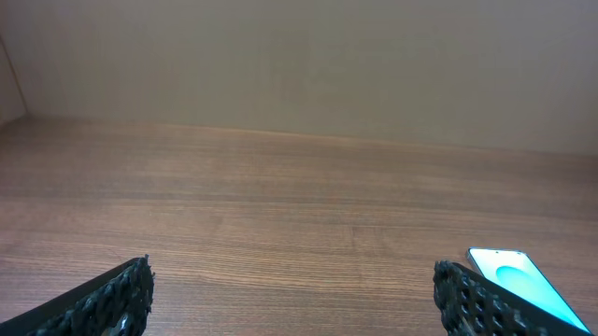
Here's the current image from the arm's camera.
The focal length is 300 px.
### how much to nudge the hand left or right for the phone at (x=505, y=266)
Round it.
It's 23 centimeters right.

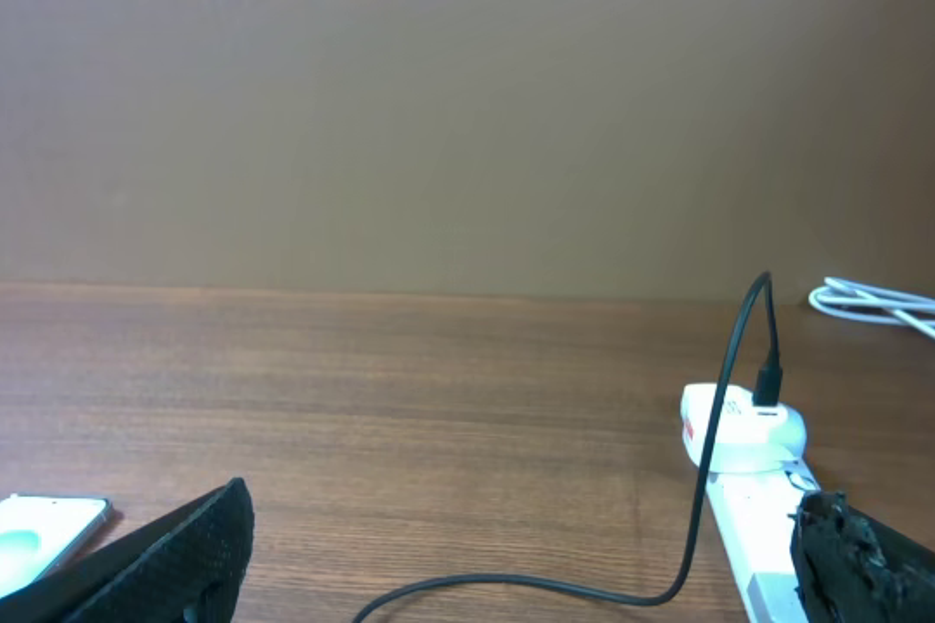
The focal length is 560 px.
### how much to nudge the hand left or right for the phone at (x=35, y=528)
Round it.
It's 28 centimeters left.

